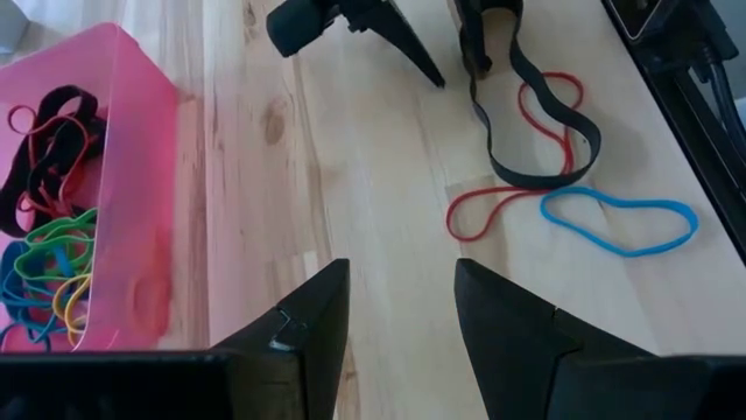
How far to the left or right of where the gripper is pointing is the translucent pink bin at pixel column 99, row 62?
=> Something like 255 millimetres left.
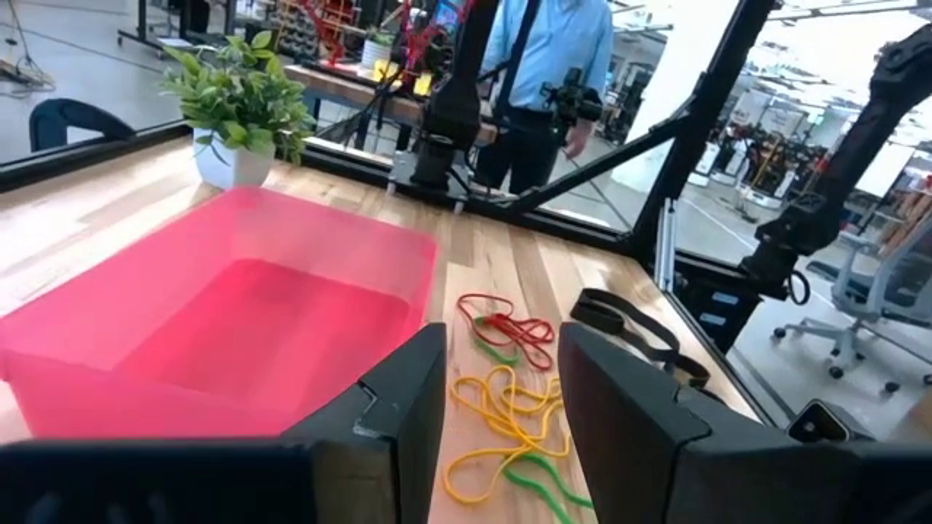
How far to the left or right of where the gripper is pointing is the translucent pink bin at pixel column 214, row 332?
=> Something like 196 millimetres left.
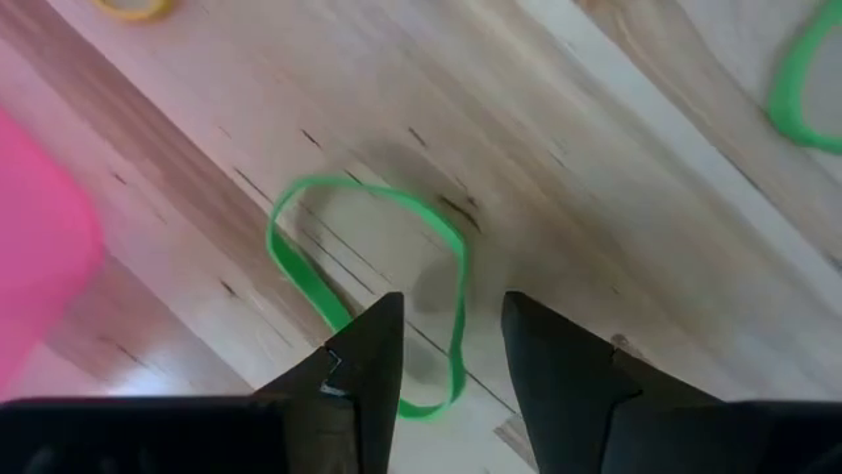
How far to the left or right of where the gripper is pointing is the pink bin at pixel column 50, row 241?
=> Something like 123 millimetres left.
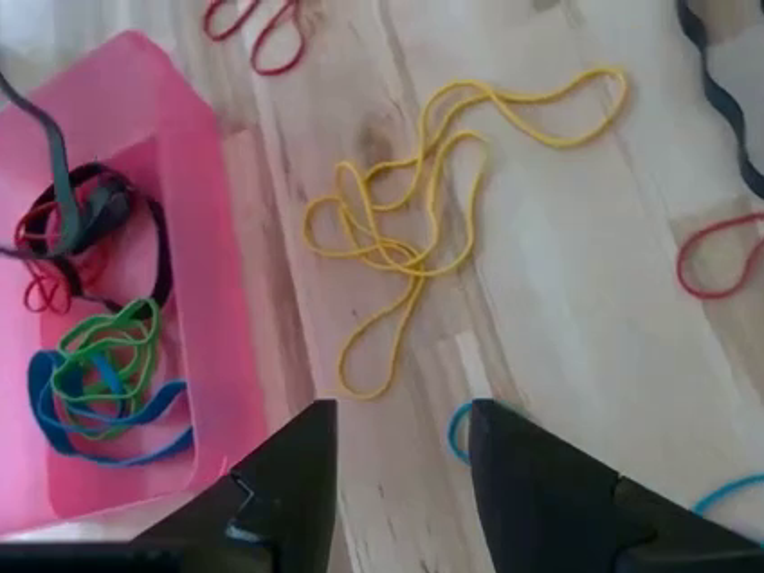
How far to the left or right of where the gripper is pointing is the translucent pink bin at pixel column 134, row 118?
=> Something like 161 millimetres left.
